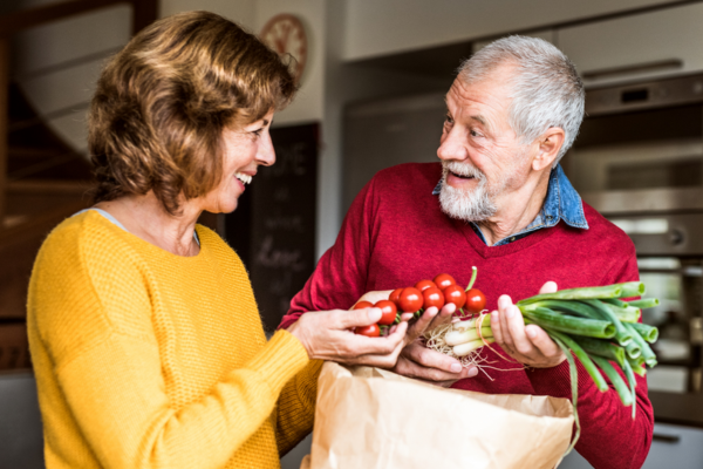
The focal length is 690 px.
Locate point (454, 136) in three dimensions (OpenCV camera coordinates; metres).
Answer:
(0.22, -0.21, 1.50)

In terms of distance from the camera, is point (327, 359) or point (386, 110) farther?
point (386, 110)

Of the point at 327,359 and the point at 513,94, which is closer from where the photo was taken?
the point at 327,359

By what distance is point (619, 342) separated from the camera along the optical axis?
1.00m

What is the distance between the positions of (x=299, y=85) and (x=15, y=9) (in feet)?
16.3

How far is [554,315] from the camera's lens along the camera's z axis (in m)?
1.07

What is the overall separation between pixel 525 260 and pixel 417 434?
60cm

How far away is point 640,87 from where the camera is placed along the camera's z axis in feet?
8.88

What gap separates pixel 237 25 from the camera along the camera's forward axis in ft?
3.92

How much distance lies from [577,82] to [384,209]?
0.52 m

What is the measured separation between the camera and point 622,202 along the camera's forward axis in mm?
2775

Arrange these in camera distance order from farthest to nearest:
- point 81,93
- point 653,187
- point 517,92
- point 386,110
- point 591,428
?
point 81,93, point 386,110, point 653,187, point 517,92, point 591,428

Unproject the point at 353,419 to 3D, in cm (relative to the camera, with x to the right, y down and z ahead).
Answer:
(0, 27, 101)

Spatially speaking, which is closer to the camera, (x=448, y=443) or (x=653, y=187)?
(x=448, y=443)

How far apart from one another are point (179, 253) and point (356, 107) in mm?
2642

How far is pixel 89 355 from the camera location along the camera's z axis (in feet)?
3.00

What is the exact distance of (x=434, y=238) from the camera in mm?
1546

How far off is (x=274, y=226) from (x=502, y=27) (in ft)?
5.15

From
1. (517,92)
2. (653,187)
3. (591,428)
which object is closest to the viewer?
(591,428)

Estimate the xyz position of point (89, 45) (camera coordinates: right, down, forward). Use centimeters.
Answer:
(-188, -136, 493)

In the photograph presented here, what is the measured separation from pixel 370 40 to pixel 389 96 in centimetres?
35

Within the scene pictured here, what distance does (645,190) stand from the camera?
107 inches

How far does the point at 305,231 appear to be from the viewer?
368 centimetres
